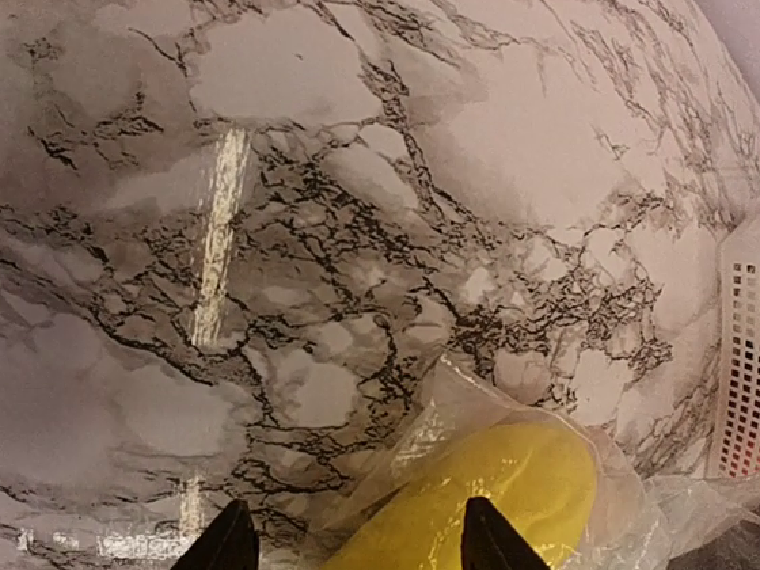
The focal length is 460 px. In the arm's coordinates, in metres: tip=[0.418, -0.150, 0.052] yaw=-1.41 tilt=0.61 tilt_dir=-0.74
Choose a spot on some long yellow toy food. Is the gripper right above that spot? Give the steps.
Long yellow toy food: at (534, 470)
Where the gripper would land: (289, 451)
Offset right in the image ≈ 0.068 m
Offset up in the image ≈ -0.010 m
Image right, in the arm's axes = (cos(yaw), sin(yaw)) = (cos(-1.41), sin(-1.41)) = (0.160, -0.987)
Image up, in the arm's axes = (-sin(yaw), cos(yaw)) = (0.987, 0.160)
Move = offset right × image right + offset up × image up = 0.068 × (0.160, -0.987) + (-0.010) × (0.987, 0.160) = (0.001, -0.069) m
Goal = tip + move = (0.418, -0.150) + (0.001, -0.069) = (0.419, -0.219) m
Distance to move = √(0.001² + (-0.069)²) = 0.069 m
Lined up (within 0.02 m)? 0.069 ≥ 0.02, so no
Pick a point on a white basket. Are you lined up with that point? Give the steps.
White basket: at (743, 379)
Where the gripper would land: (289, 451)
Offset right in the image ≈ 0.374 m
Offset up in the image ≈ -0.044 m, ignoring height (the point only appears above the landing spot because of the viewpoint)
Image right, in the arm's axes = (cos(yaw), sin(yaw)) = (cos(-1.41), sin(-1.41)) = (0.160, -0.987)
Image up, in the arm's axes = (-sin(yaw), cos(yaw)) = (0.987, 0.160)
Move = offset right × image right + offset up × image up = 0.374 × (0.160, -0.987) + (-0.044) × (0.987, 0.160) = (0.016, -0.376) m
Goal = tip + move = (0.418, -0.150) + (0.016, -0.376) = (0.434, -0.526) m
Distance to move = √(0.016² + (-0.376)²) = 0.376 m
Lined up (within 0.02 m)? 0.376 ≥ 0.02, so no
